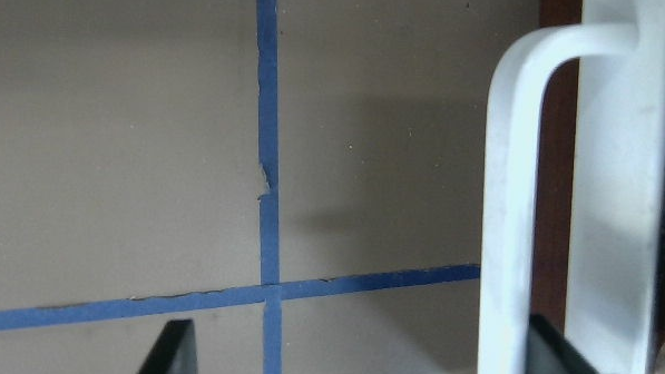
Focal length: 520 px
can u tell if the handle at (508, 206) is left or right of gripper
Right
